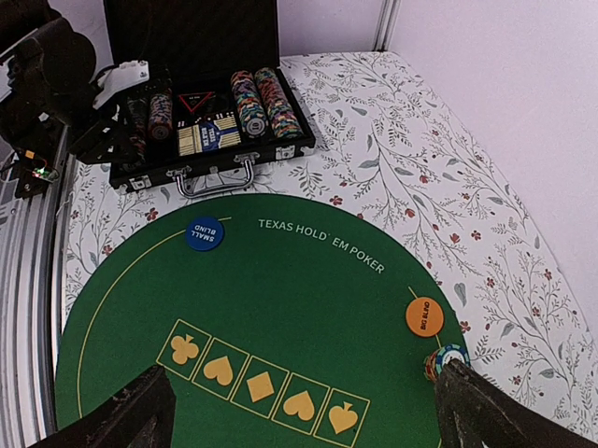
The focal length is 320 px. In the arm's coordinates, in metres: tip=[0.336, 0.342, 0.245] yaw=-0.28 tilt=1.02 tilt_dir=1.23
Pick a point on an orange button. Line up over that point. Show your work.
Orange button: at (424, 316)
Where the gripper would land: (283, 399)
Gap right in the image ≈ 0.163 m
Gap up in the image ≈ 0.085 m
Image right, in the arm's axes = (cos(yaw), sin(yaw)) = (cos(-0.28), sin(-0.28)) = (0.961, -0.276)
Image up, in the arm's axes = (-sin(yaw), cos(yaw)) = (0.276, 0.961)
Move = gap right · image right + gap up · image up = 0.163 · (0.961, -0.276) + 0.085 · (0.276, 0.961) = (0.180, 0.037) m
Target = tip + move = (0.336, 0.342) + (0.180, 0.037) = (0.516, 0.379) m
Distance to move = √(0.180² + 0.037²) = 0.184 m
Lined up to begin with (within 0.02 m)? 0.184 ≥ 0.02, so no
